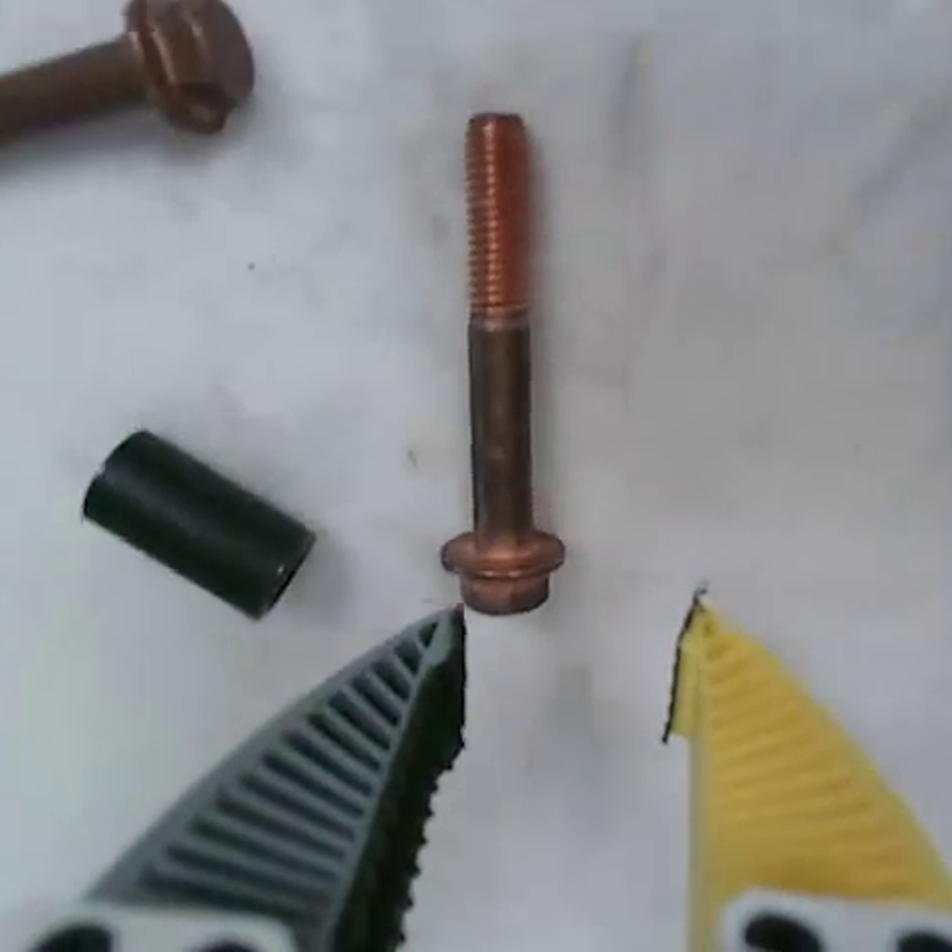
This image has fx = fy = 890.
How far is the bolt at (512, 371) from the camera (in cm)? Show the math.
True size ≈ 7.8 cm
Opposite edges: (500, 614), (525, 135)
Size in pixels = √((525 - 500)² + (614 - 135)²) = 480 px
Depth = focal length · true size / size in pixels = 890 · 7.8 / 480 = 14.5 cm
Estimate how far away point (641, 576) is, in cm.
16.6
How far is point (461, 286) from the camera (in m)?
0.154
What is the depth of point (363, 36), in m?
0.143
